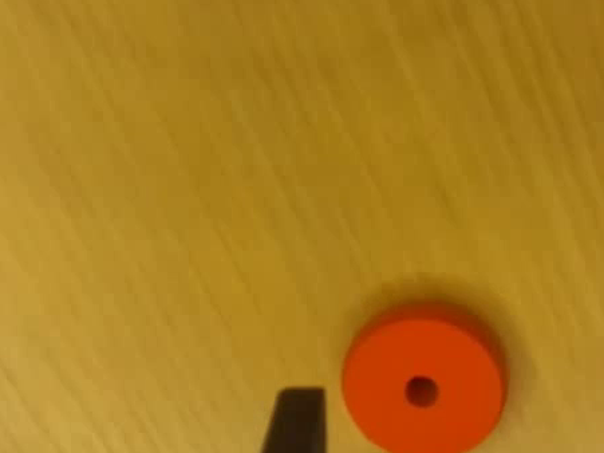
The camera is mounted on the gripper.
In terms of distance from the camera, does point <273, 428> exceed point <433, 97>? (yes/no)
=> No
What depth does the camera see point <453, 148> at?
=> 20.7 centimeters
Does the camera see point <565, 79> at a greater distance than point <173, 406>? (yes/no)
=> No
